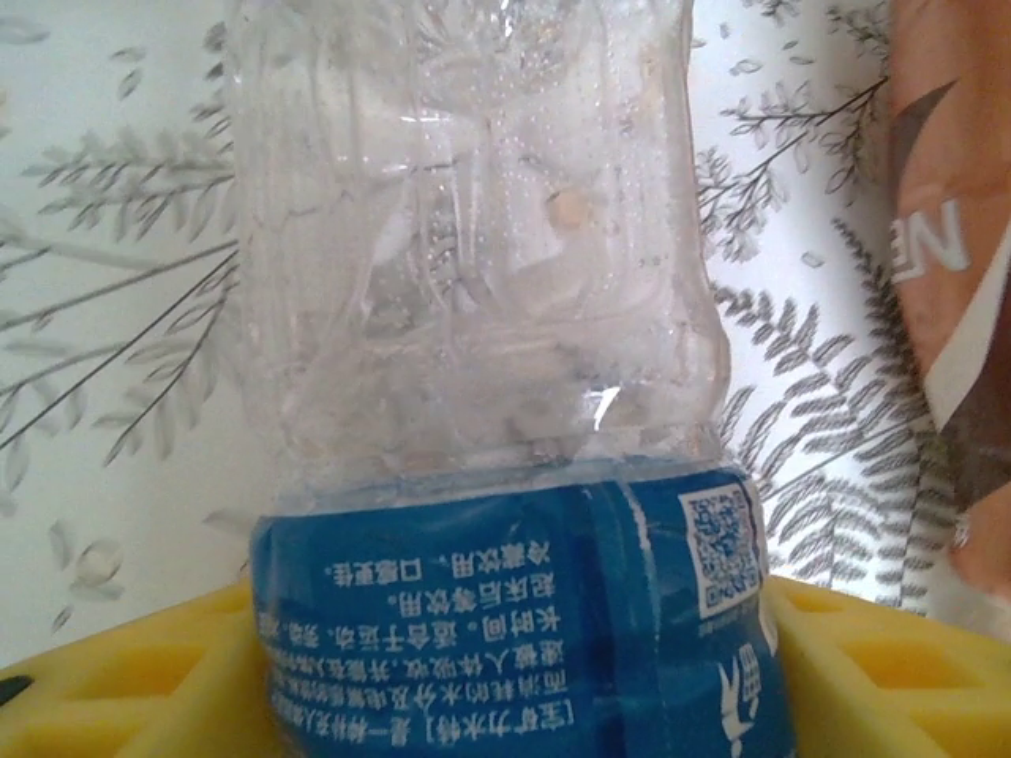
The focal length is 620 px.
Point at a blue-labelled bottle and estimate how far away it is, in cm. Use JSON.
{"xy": [511, 548], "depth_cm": 6.0}
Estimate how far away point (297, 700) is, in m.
0.063
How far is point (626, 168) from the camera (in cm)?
12.8
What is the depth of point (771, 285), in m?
0.133
